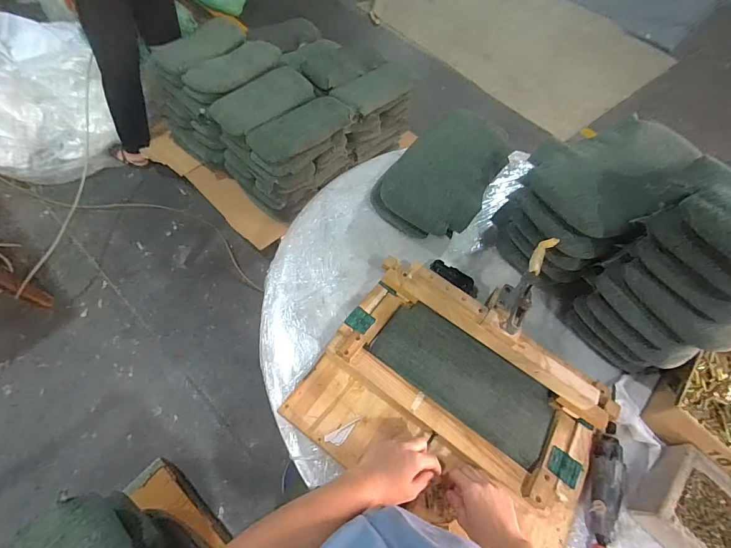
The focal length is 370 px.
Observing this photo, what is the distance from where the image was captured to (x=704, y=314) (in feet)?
1.93

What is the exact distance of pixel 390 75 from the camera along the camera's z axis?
1839 mm

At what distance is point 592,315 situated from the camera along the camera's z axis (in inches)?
30.50

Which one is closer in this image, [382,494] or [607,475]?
[382,494]

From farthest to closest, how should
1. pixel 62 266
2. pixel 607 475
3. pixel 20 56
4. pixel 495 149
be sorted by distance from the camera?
pixel 20 56
pixel 62 266
pixel 495 149
pixel 607 475

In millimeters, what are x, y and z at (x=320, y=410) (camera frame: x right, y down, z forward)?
(-86, 256, 691)

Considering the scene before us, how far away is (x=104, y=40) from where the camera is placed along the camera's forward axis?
163.0 centimetres

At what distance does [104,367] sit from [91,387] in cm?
7.8

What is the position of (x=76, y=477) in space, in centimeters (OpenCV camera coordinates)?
(-96.1, 67.8, 121.9)

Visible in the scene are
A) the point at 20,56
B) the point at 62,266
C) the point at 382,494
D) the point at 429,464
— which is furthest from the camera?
the point at 20,56

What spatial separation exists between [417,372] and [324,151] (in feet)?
3.93

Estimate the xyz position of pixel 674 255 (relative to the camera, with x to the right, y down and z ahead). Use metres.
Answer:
(0.503, -0.031, 0.598)

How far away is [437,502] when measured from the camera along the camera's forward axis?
2.099ft

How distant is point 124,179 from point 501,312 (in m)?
2.05

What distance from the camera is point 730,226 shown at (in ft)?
1.67

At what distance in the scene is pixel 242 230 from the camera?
1.77 metres

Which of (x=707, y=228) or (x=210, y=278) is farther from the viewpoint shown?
(x=210, y=278)

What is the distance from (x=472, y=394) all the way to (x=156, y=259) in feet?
5.17

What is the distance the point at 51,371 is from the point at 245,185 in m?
1.06

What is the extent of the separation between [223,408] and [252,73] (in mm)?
1434

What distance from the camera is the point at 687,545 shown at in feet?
1.95

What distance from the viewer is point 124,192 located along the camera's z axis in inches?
74.46

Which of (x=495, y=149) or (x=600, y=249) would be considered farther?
(x=495, y=149)
